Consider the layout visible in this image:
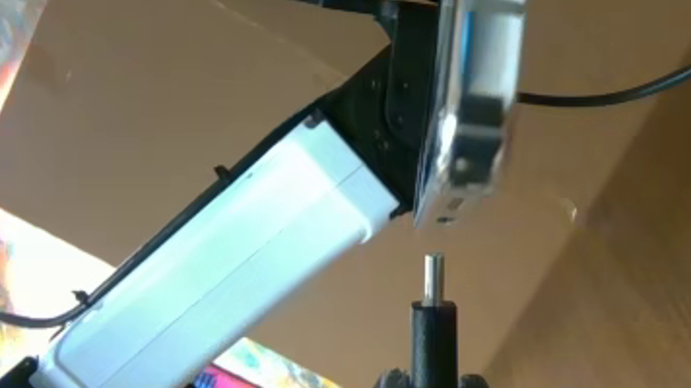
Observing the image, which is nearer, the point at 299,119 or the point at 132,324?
the point at 299,119

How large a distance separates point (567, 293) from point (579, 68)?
0.287 m

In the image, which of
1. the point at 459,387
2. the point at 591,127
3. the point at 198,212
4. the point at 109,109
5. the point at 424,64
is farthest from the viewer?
the point at 109,109

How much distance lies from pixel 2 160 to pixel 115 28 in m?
0.222

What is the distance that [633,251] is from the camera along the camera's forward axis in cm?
63.8

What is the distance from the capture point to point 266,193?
10.73 inches

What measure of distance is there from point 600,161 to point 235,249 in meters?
0.635

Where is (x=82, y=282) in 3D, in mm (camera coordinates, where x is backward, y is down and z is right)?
(-1907, 246, -724)

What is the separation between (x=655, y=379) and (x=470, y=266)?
355mm

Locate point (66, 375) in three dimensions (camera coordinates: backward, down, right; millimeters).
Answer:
(-303, 80, -121)

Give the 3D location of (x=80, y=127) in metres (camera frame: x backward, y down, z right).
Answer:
(-0.837, -0.084, -0.323)

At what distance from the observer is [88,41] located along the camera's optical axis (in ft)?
2.671

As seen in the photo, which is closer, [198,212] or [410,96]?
[410,96]

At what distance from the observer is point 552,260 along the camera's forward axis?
82.5cm

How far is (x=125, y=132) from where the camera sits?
32.77 inches

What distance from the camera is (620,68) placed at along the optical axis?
766 millimetres

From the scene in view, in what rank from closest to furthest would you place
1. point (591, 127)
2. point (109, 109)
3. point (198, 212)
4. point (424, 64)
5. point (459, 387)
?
point (459, 387), point (424, 64), point (198, 212), point (591, 127), point (109, 109)

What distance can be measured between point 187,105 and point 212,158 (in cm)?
7.1

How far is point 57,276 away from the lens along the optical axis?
1913 mm

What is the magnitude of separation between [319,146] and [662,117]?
0.612m

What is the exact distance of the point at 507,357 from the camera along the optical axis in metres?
0.832

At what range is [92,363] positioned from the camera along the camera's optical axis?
11.86 inches

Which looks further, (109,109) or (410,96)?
(109,109)
